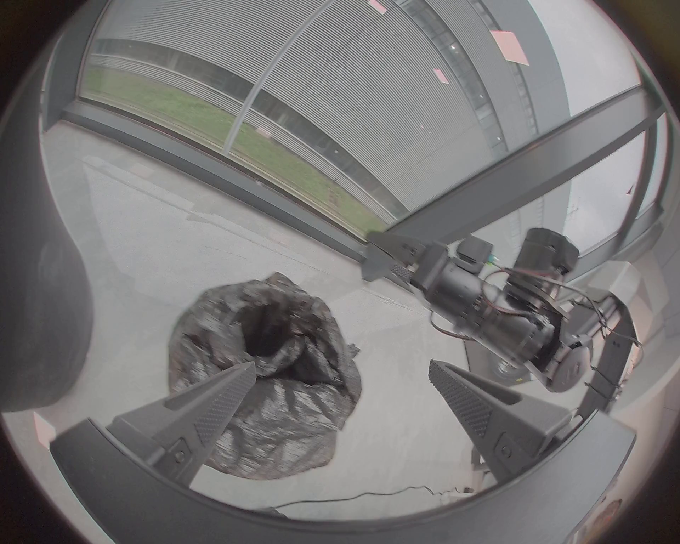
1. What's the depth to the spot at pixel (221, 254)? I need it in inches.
The depth is 15.5 in.
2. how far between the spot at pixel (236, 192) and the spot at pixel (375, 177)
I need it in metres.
It's about 0.426 m.
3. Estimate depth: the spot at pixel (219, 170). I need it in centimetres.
It's roughly 41.5 cm from the lens.
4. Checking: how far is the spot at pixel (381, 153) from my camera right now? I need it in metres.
0.469 m, roughly.
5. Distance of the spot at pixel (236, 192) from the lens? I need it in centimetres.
Maybe 45.8 cm.
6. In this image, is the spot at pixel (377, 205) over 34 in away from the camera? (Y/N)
N
